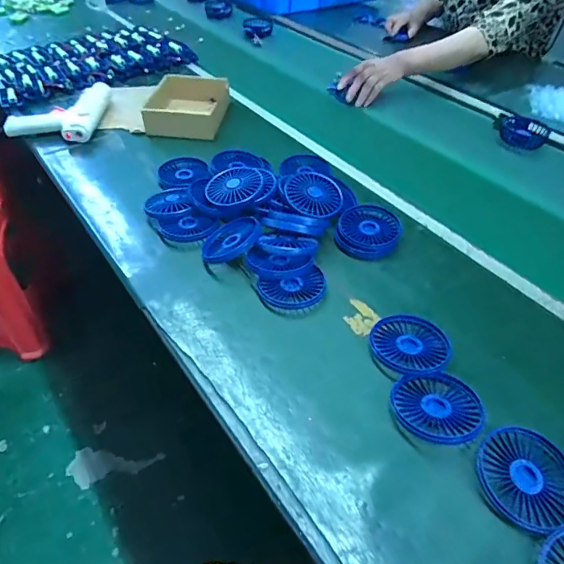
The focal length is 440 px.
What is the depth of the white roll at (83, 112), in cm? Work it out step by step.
Opposite edges: (103, 82), (69, 142)
Real size ≈ 13.2 cm
Size in pixels = √((103 - 69)² + (142 - 82)²) = 69 px
Depth = focal length · real size / size in pixels = 440 · 13.2 / 69 = 84.2 cm
